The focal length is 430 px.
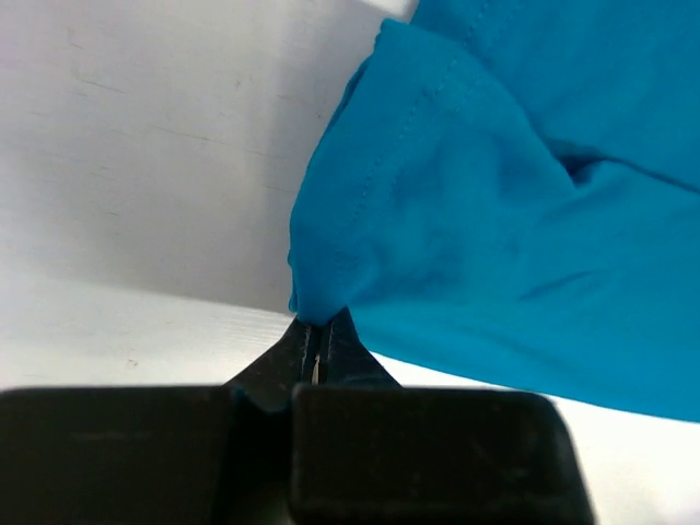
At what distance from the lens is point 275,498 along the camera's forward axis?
6.0 centimetres

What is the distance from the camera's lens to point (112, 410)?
3.4 cm

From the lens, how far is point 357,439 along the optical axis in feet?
0.106

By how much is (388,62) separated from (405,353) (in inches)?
4.31

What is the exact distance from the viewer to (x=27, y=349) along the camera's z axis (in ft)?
0.480

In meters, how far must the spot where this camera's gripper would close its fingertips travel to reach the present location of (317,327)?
0.031

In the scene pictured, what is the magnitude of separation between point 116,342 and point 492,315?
5.34 inches

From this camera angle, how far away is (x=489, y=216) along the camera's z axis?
0.128 metres

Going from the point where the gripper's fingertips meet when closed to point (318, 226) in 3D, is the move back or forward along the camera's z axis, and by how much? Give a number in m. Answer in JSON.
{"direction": "back", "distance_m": 0.026}

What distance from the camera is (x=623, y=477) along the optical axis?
0.986 ft

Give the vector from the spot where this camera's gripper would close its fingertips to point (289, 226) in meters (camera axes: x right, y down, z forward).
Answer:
(-0.010, -0.028, -0.024)

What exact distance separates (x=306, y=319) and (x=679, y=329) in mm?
167

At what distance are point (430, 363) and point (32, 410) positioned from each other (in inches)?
6.21

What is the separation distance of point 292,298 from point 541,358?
11.5 centimetres

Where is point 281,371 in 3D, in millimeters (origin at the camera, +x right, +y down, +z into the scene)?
(-12, 21, 88)

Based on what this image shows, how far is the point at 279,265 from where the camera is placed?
135 millimetres

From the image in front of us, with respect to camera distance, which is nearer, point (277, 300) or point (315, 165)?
point (315, 165)

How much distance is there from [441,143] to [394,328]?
0.231 ft

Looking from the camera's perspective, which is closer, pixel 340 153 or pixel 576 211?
pixel 340 153

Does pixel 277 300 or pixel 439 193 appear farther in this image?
pixel 277 300

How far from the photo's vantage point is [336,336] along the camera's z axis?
0.362 feet

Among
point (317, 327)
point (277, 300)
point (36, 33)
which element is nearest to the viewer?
point (36, 33)

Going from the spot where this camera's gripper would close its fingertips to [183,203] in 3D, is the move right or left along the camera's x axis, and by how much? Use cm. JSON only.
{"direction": "left", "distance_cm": 3.8}

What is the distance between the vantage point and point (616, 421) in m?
0.239

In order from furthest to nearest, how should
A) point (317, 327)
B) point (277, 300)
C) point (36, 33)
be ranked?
point (277, 300)
point (317, 327)
point (36, 33)

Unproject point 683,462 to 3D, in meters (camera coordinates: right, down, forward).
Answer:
(0.236, 0.135, 0.295)

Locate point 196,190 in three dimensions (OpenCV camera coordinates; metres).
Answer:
(-0.039, -0.020, 0.115)
